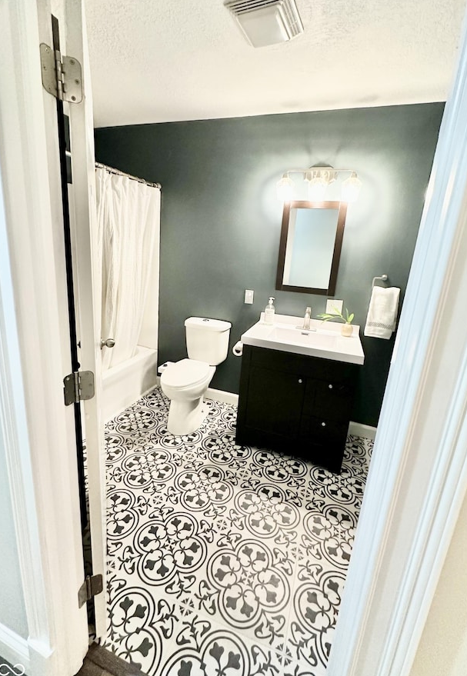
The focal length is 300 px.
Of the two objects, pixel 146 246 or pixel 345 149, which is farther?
pixel 146 246

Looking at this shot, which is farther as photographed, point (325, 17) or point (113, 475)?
point (113, 475)

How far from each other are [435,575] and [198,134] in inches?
111

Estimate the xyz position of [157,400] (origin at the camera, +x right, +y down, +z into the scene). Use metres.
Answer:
(-0.71, 0.58, 2.83)

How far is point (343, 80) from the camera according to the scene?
5.53ft

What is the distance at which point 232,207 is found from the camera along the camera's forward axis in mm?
2448

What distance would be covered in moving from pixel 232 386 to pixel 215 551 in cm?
146

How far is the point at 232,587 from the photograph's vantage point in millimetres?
1338

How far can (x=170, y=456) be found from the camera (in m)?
2.11

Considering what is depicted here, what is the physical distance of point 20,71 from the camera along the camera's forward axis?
58 centimetres

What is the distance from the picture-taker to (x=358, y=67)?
5.09 feet

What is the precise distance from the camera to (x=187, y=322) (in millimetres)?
2623

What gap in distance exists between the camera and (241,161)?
234 centimetres

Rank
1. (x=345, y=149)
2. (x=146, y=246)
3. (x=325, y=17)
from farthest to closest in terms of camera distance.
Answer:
(x=146, y=246) > (x=345, y=149) > (x=325, y=17)

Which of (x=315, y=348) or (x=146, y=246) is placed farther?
(x=146, y=246)

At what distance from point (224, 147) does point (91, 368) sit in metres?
2.21

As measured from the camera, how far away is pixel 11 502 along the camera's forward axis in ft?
2.76

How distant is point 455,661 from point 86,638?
111 centimetres

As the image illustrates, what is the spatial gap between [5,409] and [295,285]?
6.69 feet

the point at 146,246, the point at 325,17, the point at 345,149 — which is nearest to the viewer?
the point at 325,17

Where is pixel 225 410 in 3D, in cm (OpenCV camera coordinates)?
(-8, 65, 275)

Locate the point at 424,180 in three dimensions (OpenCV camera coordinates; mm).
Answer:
(1244, -1031, 1992)

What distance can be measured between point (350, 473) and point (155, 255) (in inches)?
92.4
